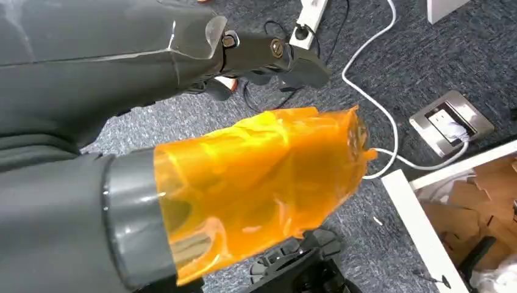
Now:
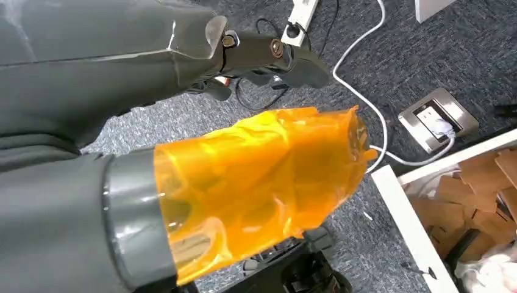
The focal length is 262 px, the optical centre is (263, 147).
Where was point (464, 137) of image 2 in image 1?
[479, 140]
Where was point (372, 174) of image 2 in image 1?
[382, 179]
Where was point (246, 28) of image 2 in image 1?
[254, 30]
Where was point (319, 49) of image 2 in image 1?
[328, 51]
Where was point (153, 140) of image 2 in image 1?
[161, 142]
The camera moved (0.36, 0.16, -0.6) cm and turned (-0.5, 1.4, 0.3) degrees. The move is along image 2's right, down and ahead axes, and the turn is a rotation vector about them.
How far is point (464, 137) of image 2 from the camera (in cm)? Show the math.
In image 1: (479, 140)
Lens distortion: small
With the camera's turn undone = (479, 140) rotated by (0.5, -1.4, -0.3) degrees = (468, 137)
Shift in x = 468 − 464 = 4 px, too small to triangulate
Depth by eye ≈ 53.0 cm
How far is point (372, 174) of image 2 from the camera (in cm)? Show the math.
In image 1: (382, 179)
Lens distortion: small
With the camera's turn undone = (382, 179) rotated by (0.5, -1.4, -0.3) degrees = (374, 176)
Shift in x = 374 − 372 = 2 px, too small to triangulate
Depth by eye ≈ 56.4 cm
